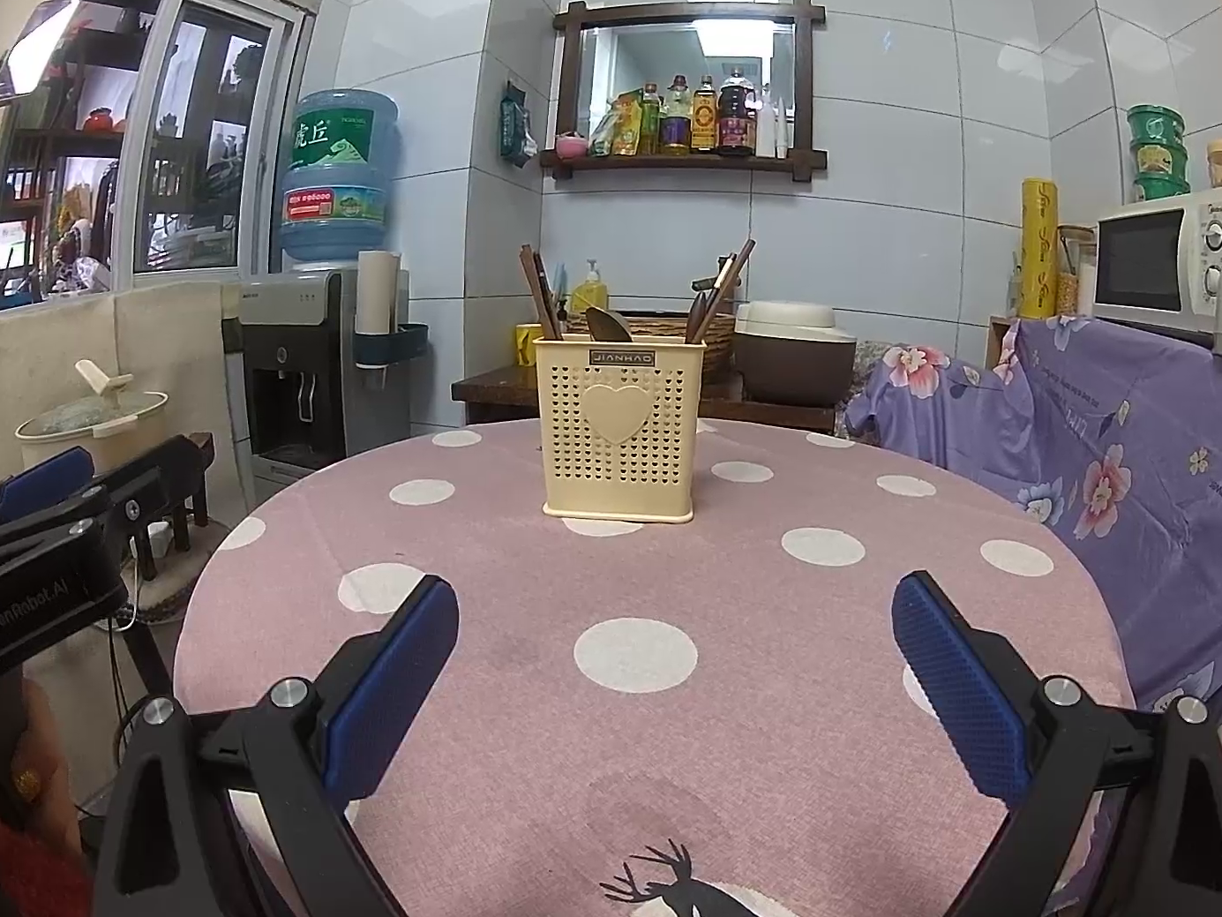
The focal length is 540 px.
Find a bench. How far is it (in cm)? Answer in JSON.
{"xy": [763, 736], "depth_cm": 22.5}
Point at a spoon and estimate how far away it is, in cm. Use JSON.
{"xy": [609, 326], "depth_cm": 43.6}
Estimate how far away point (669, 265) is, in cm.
142.7
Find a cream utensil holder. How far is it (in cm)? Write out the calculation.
Pixel: (619, 427)
Edge pixels: (542, 428), (696, 430)
Apparent size = √((696 - 542)² + (430 - 428)²) = 154 px
Physical size ≈ 13.0 cm
Distance = focal length × physical size / apparent size = 540 × 13.0 / 154 = 45.6 cm
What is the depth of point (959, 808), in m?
0.166
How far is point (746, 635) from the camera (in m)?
0.310
